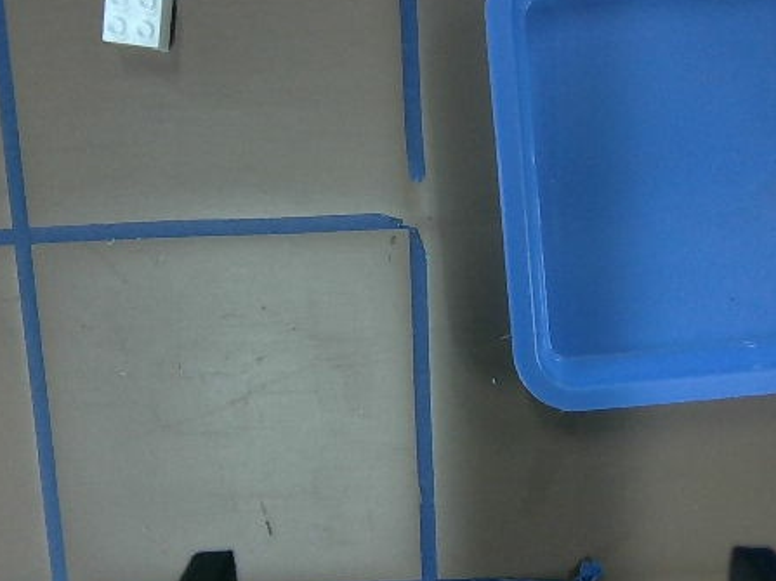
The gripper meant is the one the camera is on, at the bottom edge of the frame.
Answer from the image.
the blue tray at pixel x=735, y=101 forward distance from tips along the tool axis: 12.9 inches.
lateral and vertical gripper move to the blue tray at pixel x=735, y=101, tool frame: 6.7 inches right, 4.8 inches up.
